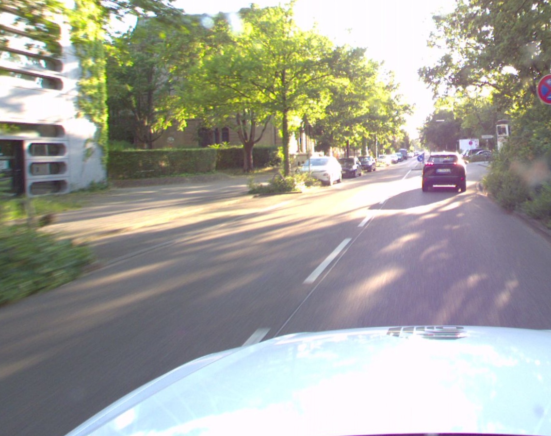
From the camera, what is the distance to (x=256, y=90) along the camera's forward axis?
2308 cm

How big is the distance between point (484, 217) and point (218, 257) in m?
5.83

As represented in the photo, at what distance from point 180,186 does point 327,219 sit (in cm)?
1864

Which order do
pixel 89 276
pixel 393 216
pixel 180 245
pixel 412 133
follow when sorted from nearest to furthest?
pixel 89 276 < pixel 180 245 < pixel 393 216 < pixel 412 133

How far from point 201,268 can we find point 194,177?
26.3 meters

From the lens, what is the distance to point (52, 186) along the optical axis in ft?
77.4

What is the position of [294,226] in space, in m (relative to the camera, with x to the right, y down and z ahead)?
(0.51, 0.18, 10.81)

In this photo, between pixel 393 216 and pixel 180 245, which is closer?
pixel 180 245

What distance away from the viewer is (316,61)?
23.4 meters

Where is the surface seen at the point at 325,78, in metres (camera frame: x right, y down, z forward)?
(2.28, -6.21, 21.26)

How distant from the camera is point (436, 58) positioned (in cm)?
3145

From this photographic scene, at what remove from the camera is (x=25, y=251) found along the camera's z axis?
24.0ft

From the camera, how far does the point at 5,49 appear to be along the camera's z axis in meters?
11.2

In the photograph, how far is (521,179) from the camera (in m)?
11.3

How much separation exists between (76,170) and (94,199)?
3.04 m

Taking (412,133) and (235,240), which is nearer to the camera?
(235,240)

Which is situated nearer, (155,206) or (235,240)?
(235,240)

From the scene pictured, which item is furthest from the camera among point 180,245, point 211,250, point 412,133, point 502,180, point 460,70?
point 412,133

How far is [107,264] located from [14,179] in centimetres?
1470

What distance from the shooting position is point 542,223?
8.04 meters

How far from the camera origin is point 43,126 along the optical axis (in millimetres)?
23507

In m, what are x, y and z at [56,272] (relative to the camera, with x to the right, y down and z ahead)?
(-2.64, 0.62, 7.39)

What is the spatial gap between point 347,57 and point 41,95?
12215 mm
